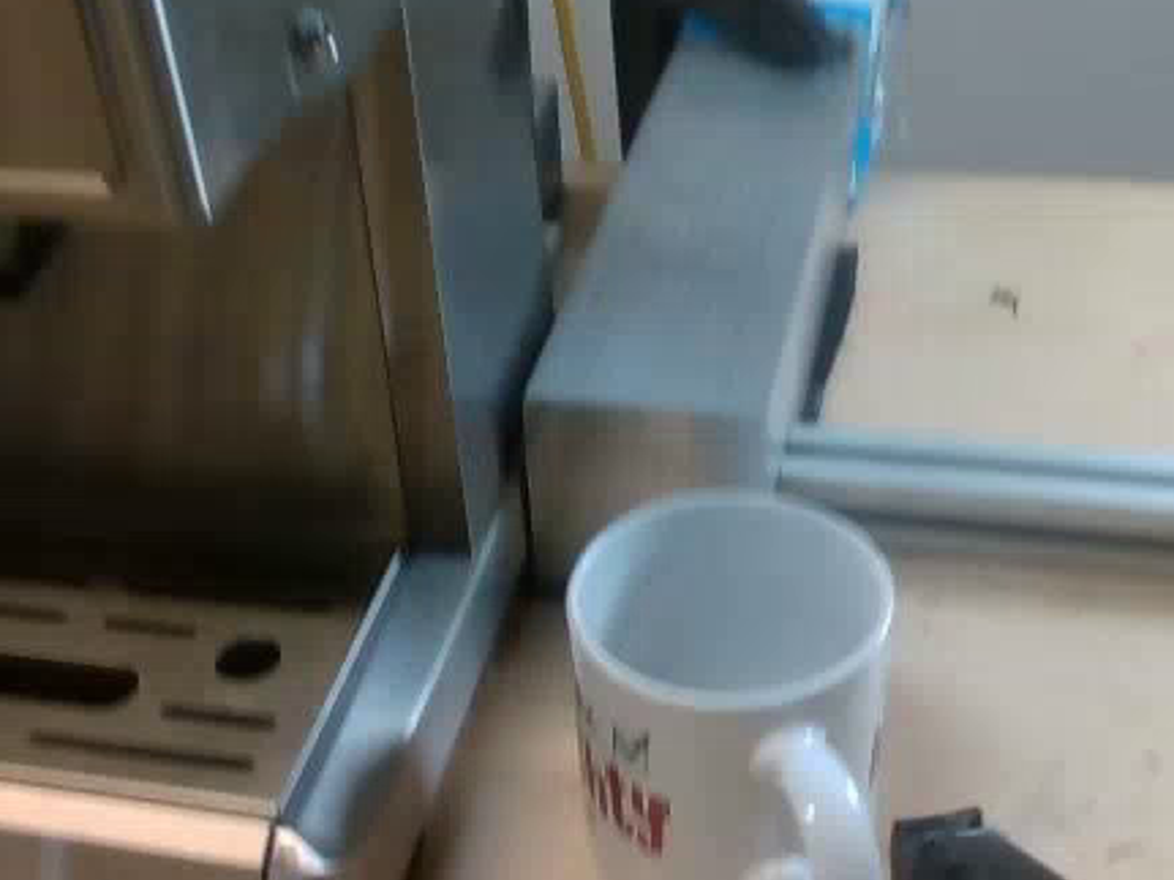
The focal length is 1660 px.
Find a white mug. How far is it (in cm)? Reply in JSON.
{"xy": [725, 614], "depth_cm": 46.4}
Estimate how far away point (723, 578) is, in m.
0.46
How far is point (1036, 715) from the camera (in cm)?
49.8
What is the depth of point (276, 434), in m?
0.49
